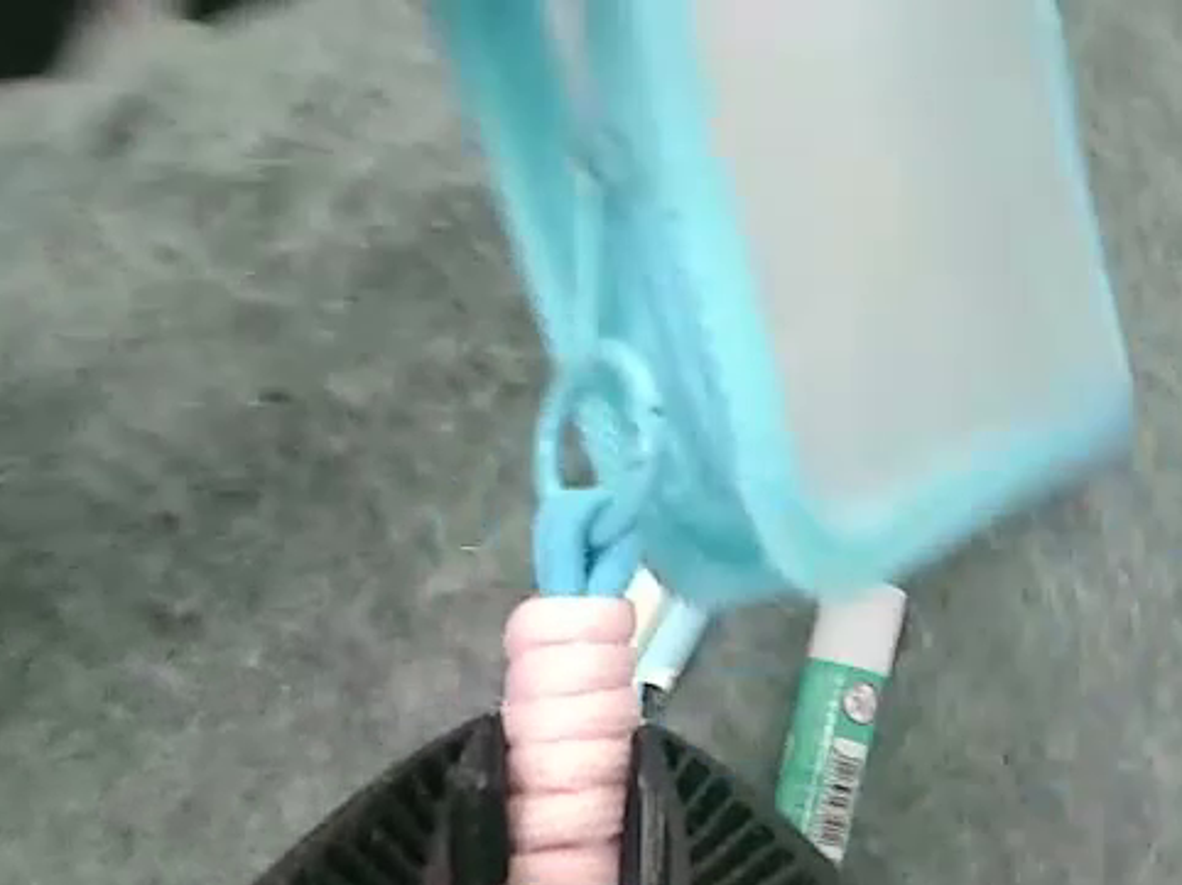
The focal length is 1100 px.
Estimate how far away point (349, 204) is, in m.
0.281
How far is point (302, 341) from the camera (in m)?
0.272
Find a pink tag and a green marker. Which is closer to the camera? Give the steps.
Pink tag: at (570, 663), depth ≈ 13.5 cm
Green marker: at (835, 721), depth ≈ 27.8 cm
Comparison: 13.5 < 27.8
Closer to the camera: pink tag
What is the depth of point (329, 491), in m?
0.268
